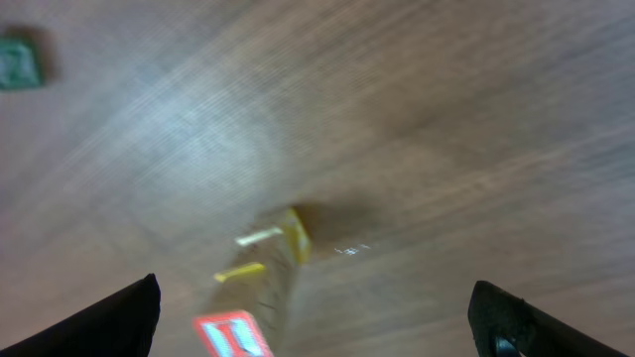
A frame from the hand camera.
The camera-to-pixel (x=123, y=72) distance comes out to 8.2 in.
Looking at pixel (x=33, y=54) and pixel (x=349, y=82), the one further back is pixel (x=33, y=54).
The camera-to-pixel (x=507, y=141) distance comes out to 7.0 in.
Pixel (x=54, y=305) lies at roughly 11.9 in from the camera.
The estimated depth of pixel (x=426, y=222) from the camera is 8.0 in.
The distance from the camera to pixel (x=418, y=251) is 8.3 in.
